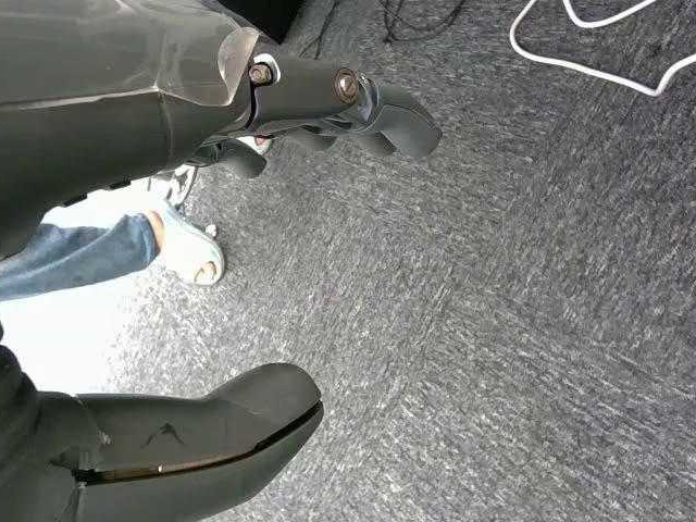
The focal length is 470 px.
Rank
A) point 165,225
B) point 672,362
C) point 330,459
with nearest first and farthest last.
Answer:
point 672,362 → point 330,459 → point 165,225

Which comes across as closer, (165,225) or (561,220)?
(561,220)

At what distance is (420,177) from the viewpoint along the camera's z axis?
76.2 cm

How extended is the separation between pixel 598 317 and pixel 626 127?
0.769 ft

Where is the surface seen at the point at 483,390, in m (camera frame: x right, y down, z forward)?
(0.167, 0.162, 0.597)

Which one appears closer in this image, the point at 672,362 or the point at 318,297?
the point at 672,362

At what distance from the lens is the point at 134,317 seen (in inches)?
48.34

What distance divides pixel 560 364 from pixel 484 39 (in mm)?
523

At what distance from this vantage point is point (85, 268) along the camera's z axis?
2.745 feet

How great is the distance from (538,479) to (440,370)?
16.8 centimetres

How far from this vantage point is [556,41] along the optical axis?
0.682 m

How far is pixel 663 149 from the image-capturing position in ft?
1.817

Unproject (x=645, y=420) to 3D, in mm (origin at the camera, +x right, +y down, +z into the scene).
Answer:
(296, 159, 488)

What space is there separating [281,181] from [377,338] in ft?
1.457

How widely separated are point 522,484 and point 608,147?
41.2 centimetres

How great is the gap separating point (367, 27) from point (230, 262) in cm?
57.7

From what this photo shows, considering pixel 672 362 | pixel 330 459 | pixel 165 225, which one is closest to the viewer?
pixel 672 362

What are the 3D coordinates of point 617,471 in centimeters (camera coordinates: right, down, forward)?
(26.9, 21.2, 48.9)

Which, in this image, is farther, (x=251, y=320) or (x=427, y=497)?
(x=251, y=320)

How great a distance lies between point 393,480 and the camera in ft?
2.077

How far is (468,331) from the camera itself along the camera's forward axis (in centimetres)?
63.2

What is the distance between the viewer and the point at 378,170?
82.6 centimetres

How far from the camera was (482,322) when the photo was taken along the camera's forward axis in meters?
0.625
